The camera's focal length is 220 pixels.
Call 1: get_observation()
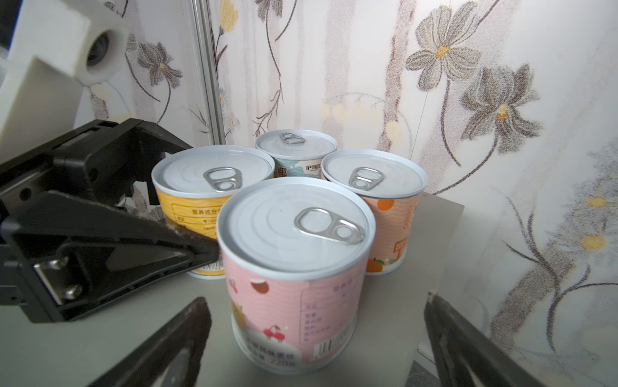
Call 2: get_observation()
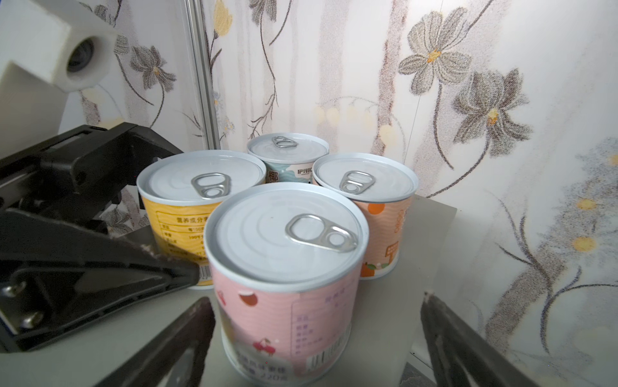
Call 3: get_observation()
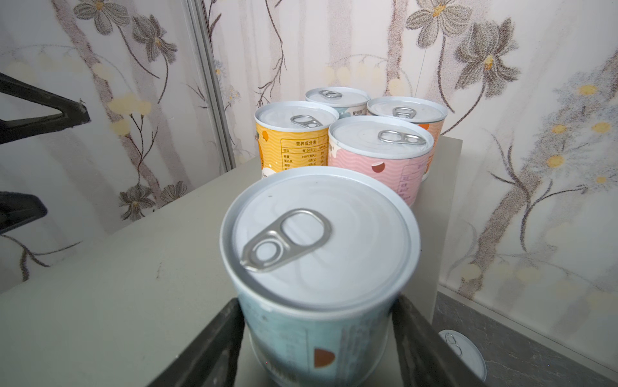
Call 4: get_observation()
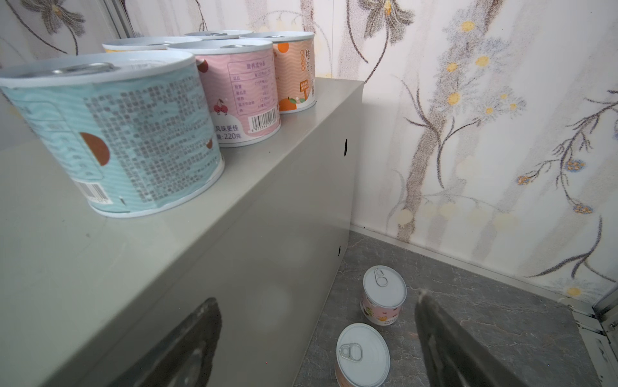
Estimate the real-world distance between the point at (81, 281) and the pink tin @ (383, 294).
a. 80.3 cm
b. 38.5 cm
b
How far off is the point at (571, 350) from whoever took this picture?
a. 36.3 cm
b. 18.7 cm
a
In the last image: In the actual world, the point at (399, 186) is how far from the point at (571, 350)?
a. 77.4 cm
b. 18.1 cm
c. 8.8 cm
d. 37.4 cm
d
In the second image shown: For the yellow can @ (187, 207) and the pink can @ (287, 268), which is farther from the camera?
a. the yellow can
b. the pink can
a
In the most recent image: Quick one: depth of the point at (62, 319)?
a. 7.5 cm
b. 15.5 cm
a
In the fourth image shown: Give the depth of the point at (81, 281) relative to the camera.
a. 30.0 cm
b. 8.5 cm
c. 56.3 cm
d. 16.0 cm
b
